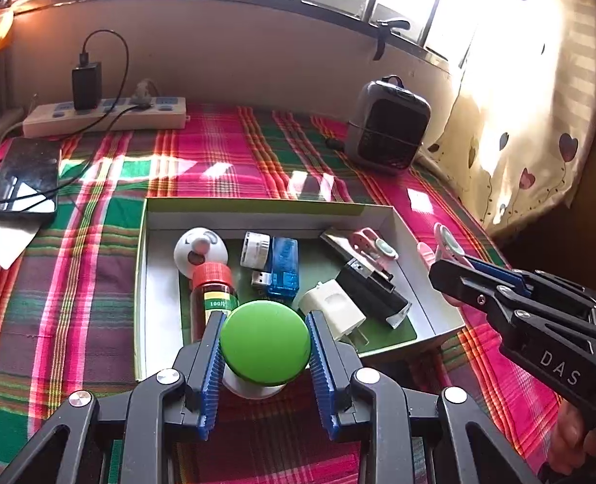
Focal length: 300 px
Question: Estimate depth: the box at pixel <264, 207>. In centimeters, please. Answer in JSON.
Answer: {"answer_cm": 25.1}

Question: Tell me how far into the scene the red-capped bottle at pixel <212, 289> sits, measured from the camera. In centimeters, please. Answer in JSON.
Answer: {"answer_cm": 17.5}

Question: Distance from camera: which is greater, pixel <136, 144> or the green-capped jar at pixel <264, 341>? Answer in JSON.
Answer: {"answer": "pixel <136, 144>"}

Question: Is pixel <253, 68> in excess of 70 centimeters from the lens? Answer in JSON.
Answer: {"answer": false}

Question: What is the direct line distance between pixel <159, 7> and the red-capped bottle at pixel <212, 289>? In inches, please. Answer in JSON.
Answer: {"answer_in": 18.6}

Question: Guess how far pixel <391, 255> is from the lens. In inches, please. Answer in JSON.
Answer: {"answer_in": 10.4}

